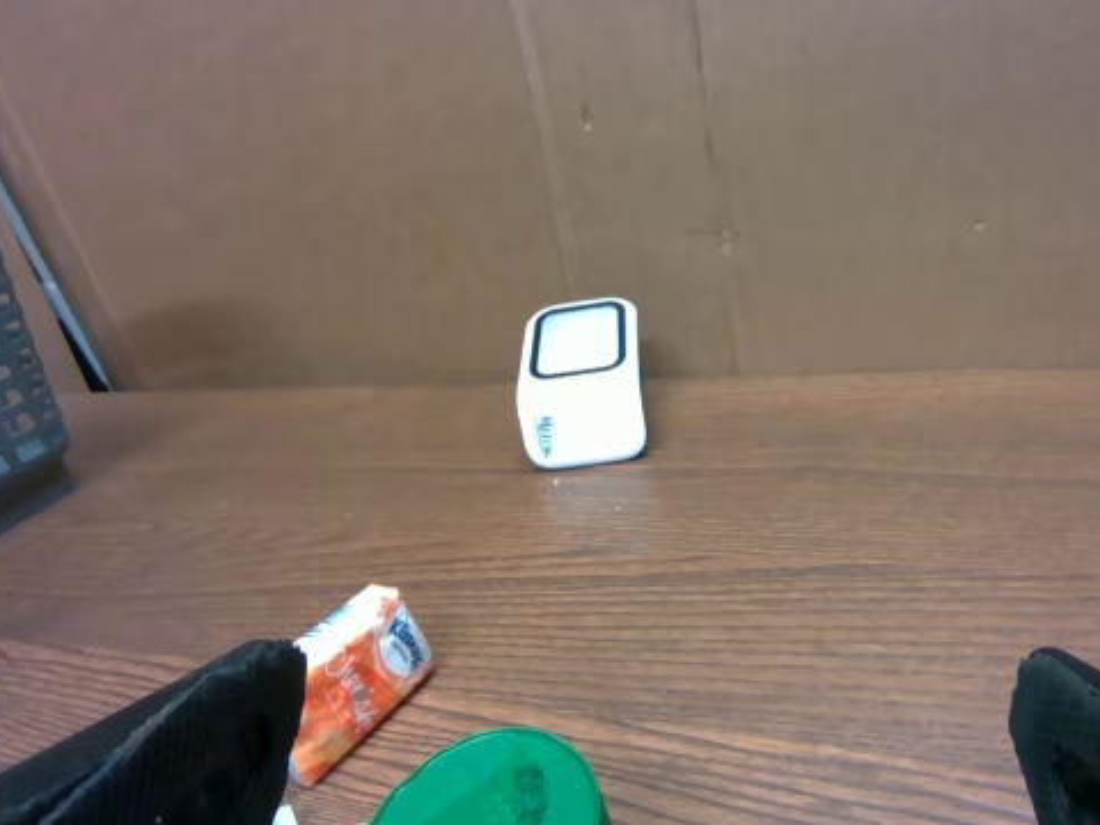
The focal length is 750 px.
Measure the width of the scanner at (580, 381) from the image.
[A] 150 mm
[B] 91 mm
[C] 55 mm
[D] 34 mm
[B] 91 mm
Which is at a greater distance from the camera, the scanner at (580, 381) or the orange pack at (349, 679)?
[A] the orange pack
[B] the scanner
[B] the scanner
